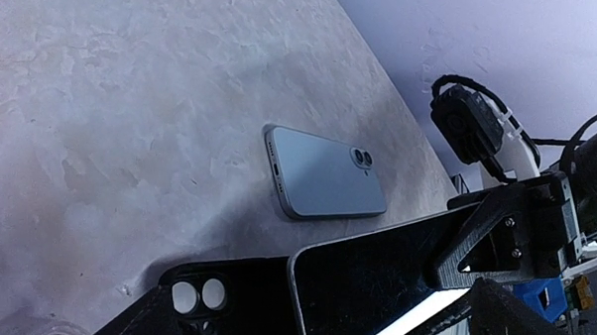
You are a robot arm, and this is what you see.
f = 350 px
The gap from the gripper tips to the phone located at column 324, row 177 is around 18.7 cm.
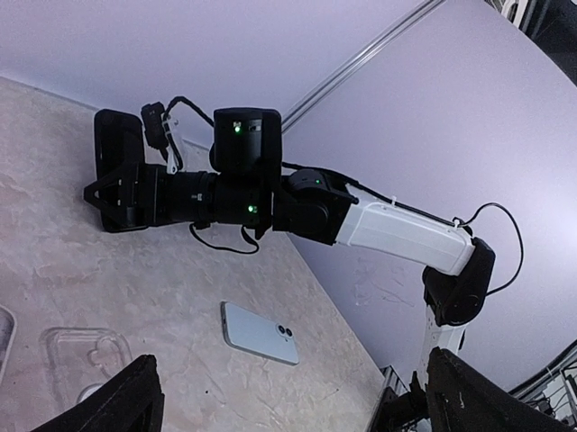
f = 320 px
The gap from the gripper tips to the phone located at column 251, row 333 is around 35.7 cm.
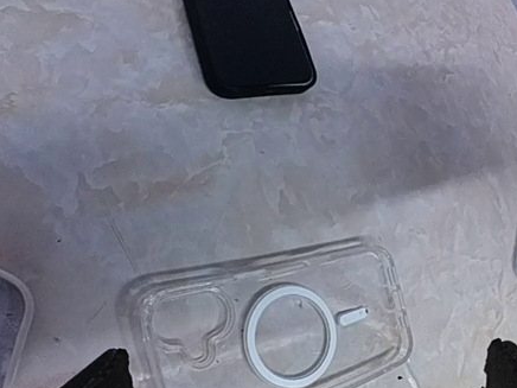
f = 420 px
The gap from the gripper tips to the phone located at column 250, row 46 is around 20.0 cm.
